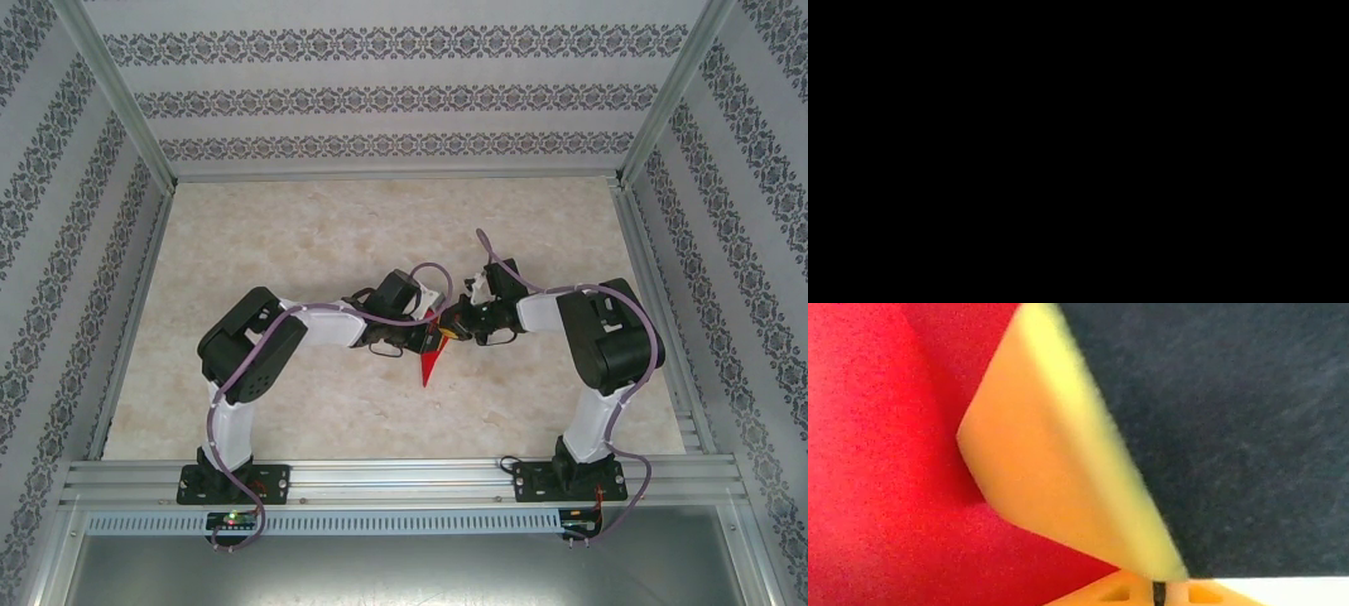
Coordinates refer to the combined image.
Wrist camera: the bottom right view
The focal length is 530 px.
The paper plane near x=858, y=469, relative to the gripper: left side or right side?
Left.
